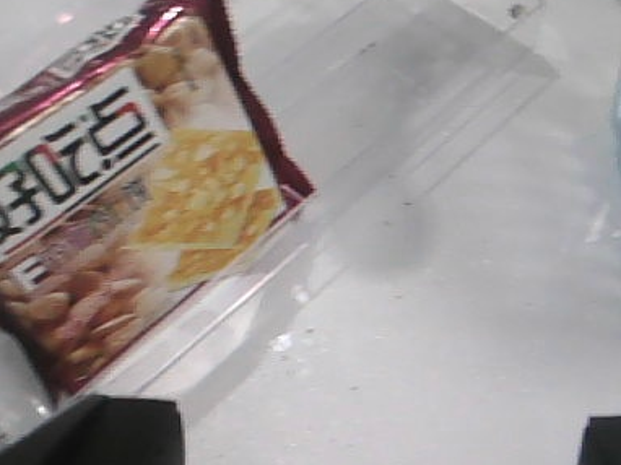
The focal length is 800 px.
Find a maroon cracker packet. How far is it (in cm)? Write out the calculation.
Position in the image: (125, 179)
Edge pixels: (33, 78), (192, 292)
Apparent size = sqrt((192 - 33)^2 + (292 - 78)^2) = 267 px
Actual size: about 10.9 cm
Depth = focal length * actual size / apparent size = 800 * 10.9 / 267 = 32.7 cm
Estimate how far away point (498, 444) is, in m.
0.345
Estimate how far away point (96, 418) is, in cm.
10.5
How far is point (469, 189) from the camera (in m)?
0.415
